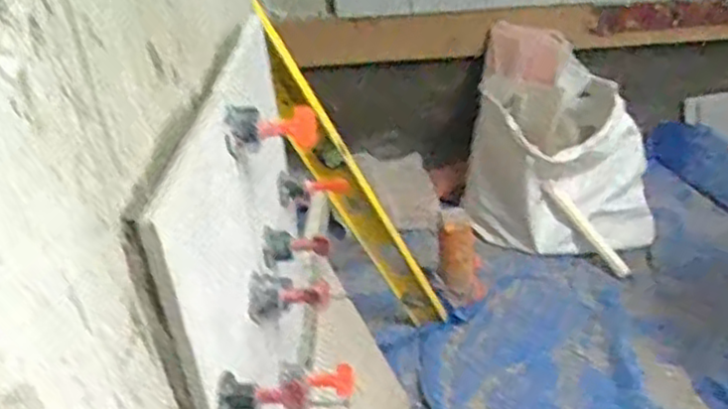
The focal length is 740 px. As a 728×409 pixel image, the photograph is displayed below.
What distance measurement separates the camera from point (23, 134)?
0.28 m

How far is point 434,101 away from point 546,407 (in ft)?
2.31

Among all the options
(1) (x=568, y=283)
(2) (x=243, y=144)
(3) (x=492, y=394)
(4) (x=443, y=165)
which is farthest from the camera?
(4) (x=443, y=165)

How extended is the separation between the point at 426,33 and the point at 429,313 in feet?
2.03

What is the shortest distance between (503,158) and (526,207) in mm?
110

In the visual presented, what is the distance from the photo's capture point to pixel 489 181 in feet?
4.61

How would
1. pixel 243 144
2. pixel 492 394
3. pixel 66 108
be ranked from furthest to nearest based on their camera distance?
pixel 492 394 > pixel 243 144 > pixel 66 108

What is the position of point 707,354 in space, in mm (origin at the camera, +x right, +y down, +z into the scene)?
(550, 241, 1156)

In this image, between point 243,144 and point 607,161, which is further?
point 607,161

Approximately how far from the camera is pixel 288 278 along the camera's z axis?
59.0cm

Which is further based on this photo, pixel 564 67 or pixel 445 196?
pixel 445 196

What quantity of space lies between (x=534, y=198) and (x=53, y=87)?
3.775ft

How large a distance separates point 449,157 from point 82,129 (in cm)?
131.0

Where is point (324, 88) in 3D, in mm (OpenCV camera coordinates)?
(-89, -261, 1663)

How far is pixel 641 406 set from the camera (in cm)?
108.0

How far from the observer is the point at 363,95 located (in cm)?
165.2

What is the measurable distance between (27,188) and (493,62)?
1.24 metres

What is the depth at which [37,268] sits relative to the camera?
0.29 metres

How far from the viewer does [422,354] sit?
3.943 feet

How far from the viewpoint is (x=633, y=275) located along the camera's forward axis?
4.466ft

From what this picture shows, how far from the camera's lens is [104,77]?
1.169 feet

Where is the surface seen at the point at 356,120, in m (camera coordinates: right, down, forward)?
(-0.017, -0.193, 1.688)

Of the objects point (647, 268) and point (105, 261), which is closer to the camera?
point (105, 261)
